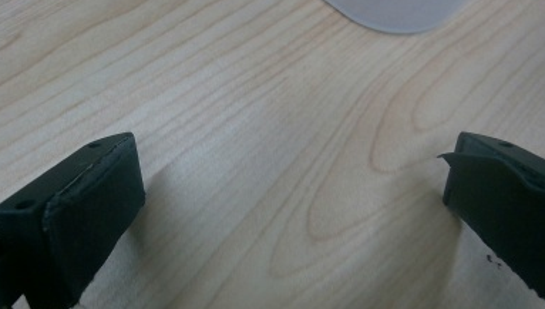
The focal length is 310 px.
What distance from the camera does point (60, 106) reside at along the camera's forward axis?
0.362 feet

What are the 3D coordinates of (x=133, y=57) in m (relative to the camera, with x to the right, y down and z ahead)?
(-0.054, -0.037, 0.118)

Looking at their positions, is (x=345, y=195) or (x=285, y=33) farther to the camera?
(x=285, y=33)

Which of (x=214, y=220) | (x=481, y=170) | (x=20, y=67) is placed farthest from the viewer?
(x=20, y=67)

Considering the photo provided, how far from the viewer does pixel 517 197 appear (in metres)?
0.07

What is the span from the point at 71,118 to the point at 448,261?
0.13 m

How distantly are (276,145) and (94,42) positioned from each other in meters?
0.08

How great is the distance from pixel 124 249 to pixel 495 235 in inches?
3.91

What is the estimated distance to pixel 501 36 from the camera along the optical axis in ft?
0.41

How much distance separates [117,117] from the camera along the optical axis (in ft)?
0.36

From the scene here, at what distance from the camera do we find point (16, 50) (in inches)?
4.68

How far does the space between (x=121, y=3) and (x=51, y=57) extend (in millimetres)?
35

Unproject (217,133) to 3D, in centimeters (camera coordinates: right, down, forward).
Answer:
(-1.9, -0.7, 10.7)

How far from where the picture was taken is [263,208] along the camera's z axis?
0.320 feet

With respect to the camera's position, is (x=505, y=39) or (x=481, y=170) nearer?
(x=481, y=170)

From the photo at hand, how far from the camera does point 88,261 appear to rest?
63 mm

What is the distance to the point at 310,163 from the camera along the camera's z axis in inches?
4.06

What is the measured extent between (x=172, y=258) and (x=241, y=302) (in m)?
0.02

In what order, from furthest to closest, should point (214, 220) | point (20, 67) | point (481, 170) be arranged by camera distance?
point (20, 67) → point (214, 220) → point (481, 170)

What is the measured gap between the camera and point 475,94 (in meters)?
0.11

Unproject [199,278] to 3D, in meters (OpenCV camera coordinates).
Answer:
(-0.021, 0.036, 0.090)

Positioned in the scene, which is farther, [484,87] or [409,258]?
[484,87]

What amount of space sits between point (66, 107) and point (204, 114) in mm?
50
